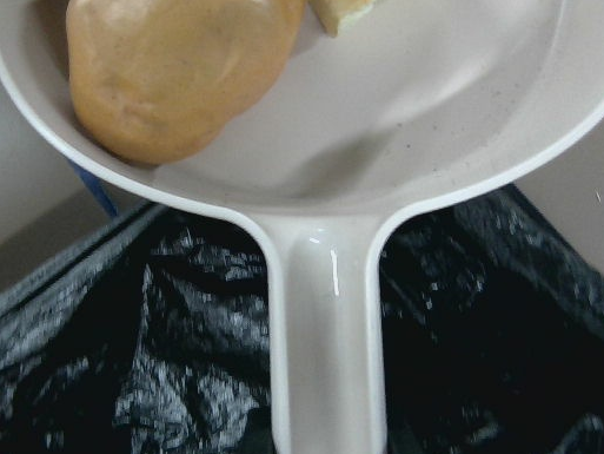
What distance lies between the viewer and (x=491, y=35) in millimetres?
210

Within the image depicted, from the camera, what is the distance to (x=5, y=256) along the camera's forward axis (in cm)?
36.1

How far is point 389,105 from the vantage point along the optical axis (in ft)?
0.693

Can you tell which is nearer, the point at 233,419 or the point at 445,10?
the point at 445,10

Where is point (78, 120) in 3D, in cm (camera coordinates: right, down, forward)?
(-7.8, -3.7, 18.8)

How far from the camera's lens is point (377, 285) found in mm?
147

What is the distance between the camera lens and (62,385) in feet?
0.973

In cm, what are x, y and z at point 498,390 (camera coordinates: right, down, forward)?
(11.6, 9.7, 32.1)

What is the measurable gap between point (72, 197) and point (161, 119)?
0.217 metres

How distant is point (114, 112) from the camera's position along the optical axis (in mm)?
183

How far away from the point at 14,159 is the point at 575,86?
13.74 inches

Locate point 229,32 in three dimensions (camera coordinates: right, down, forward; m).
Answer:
(-0.025, -0.065, 0.184)

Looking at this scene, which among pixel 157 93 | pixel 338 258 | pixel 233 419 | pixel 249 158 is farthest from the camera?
pixel 233 419

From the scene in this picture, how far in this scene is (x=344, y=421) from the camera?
0.463 ft

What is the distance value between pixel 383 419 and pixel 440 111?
11.8cm

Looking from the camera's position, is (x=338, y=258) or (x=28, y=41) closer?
(x=338, y=258)

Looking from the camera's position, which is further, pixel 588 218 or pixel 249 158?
pixel 588 218

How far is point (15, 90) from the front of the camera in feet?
0.541

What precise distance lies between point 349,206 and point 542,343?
211mm

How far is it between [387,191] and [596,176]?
0.931ft

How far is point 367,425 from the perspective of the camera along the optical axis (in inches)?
5.50

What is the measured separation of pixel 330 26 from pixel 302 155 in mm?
52

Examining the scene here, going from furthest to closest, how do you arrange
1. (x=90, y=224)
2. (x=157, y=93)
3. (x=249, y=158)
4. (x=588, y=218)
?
1. (x=588, y=218)
2. (x=90, y=224)
3. (x=249, y=158)
4. (x=157, y=93)
